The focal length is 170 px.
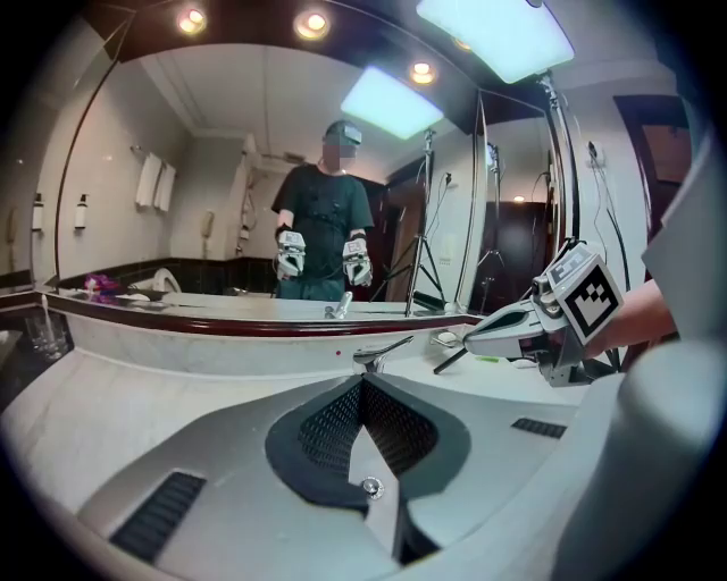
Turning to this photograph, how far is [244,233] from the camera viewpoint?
179.9 centimetres

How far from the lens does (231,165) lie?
1165 mm

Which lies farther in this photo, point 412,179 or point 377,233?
point 377,233

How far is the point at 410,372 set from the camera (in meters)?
0.420

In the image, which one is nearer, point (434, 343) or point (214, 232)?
point (434, 343)

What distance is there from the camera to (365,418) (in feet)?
0.309

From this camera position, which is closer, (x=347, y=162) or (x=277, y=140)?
(x=347, y=162)

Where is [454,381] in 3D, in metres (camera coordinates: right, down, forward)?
(0.252, 0.251, 0.387)

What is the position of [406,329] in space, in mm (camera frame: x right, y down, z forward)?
(123, 113, 444)

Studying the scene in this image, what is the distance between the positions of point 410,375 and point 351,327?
0.686ft

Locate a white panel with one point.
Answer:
(500, 27)

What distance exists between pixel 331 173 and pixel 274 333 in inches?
33.96

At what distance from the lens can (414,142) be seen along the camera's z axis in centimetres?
129.0

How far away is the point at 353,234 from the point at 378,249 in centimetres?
106.6

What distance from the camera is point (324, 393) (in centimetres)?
8.3

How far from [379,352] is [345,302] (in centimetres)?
24.1

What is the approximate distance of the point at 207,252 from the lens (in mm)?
1256

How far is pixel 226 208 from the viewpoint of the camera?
1254 millimetres
